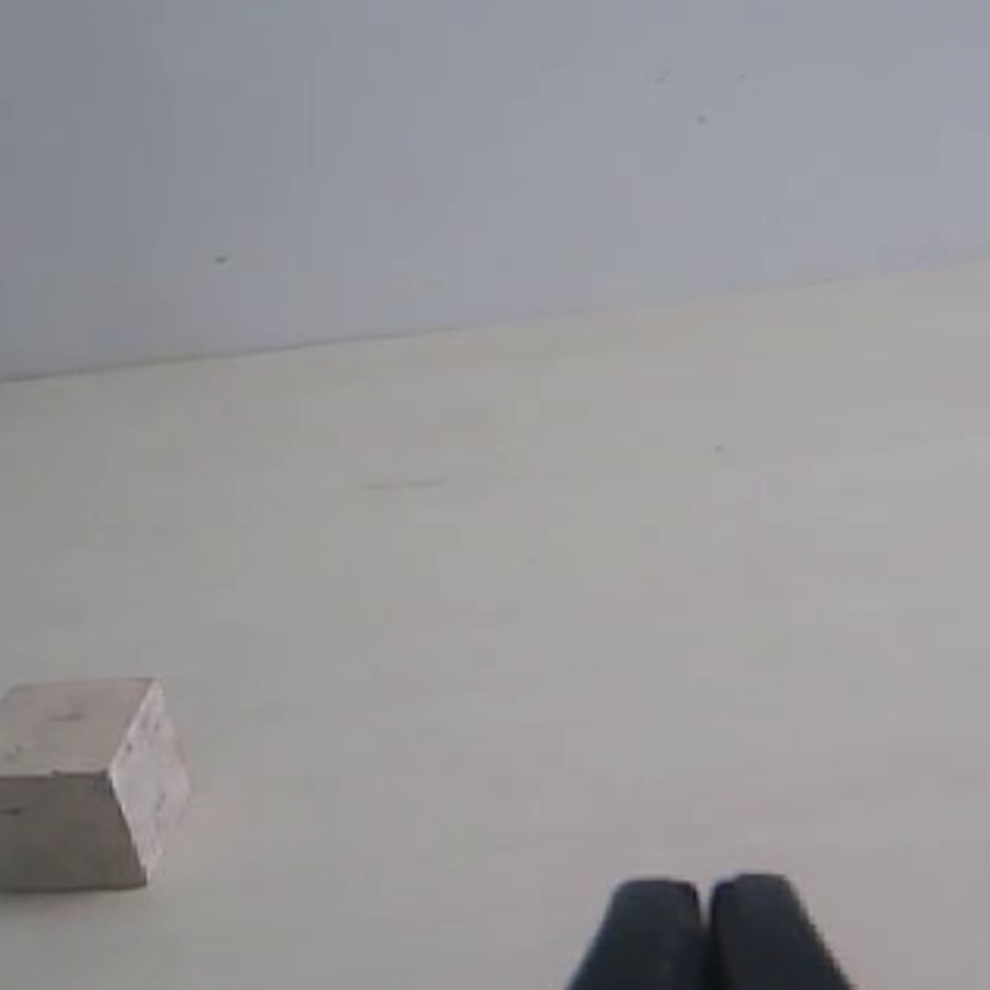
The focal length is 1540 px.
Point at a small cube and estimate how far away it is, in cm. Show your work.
Location: (76, 782)
Edges: (66, 682), (77, 887)
Size in pixels = √((77 - 66)² + (887 - 682)²) = 205 px
Physical size ≈ 5.2 cm
Distance = focal length × physical size / size in pixels = 1540 × 5.2 / 205 = 39.1 cm
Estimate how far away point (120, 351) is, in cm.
66.3
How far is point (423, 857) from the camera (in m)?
0.393
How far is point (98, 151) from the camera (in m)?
0.616
